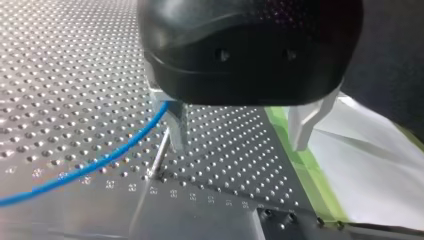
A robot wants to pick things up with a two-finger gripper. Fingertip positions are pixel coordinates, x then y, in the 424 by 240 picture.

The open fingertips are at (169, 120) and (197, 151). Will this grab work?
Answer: No

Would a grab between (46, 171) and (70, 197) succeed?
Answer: No

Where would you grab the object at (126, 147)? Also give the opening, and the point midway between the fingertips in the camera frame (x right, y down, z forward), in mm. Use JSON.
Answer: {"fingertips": [[68, 113], [157, 153]], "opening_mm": 75, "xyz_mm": [-79, 3, 237]}

